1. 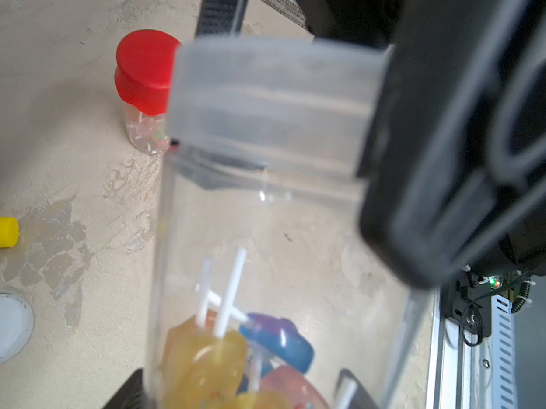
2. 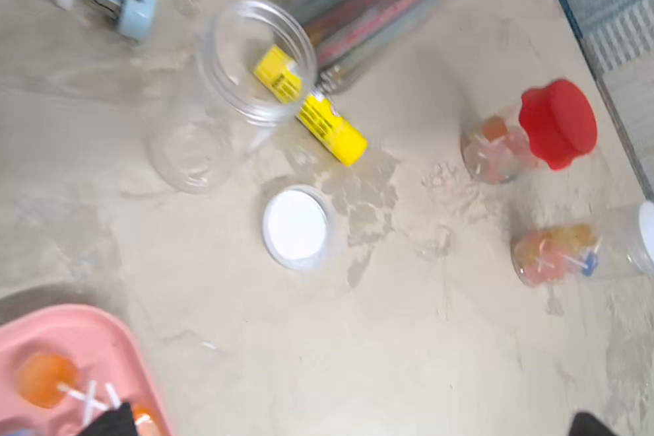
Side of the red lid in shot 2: right.
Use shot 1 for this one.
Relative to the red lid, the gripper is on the right.
